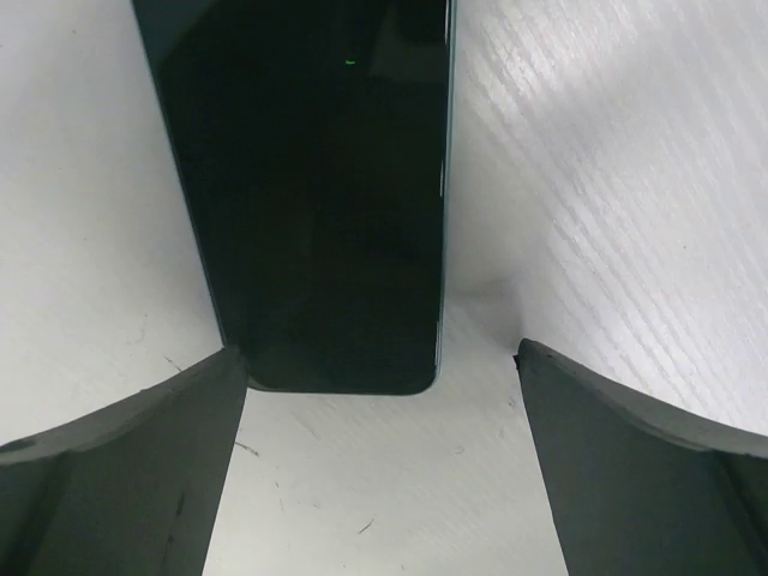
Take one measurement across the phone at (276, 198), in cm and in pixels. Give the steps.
Actual span ≈ 7.1 cm
Edge pixels: (185, 198), (444, 198)
Span in pixels = 444 - 185 = 259 px
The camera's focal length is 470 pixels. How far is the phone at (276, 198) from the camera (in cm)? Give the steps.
Depth = focal length · actual span / span in pixels = 470 · 7.1 / 259 = 12.9 cm
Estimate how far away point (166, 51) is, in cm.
10.8
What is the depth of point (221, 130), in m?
0.117
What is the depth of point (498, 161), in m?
0.123
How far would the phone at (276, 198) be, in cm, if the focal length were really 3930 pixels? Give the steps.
Depth = focal length · actual span / span in pixels = 3930 · 7.1 / 259 = 107.7 cm
